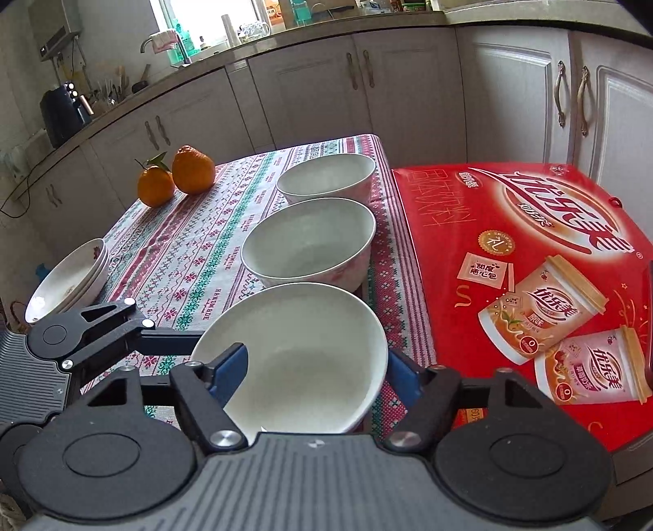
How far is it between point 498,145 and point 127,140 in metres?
1.437

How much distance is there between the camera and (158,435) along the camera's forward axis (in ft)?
0.173

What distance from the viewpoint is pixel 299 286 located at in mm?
172

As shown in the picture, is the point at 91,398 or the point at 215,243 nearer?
the point at 91,398

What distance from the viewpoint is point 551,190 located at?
30.6 centimetres

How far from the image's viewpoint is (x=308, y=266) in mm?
283

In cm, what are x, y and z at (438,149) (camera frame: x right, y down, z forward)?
(48.3, -52.3, 106.4)

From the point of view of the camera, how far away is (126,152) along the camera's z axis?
107.3 cm

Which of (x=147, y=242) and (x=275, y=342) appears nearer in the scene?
(x=275, y=342)

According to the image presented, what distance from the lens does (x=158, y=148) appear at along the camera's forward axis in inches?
42.48

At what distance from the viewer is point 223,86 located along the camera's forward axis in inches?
36.31

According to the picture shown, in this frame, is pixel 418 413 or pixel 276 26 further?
pixel 276 26

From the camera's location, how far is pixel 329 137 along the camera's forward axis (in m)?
1.070

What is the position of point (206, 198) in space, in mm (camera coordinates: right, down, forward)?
(-193, -144, 494)

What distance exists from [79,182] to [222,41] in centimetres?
103.7

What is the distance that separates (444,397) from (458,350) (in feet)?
0.490

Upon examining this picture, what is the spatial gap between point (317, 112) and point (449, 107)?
506 millimetres
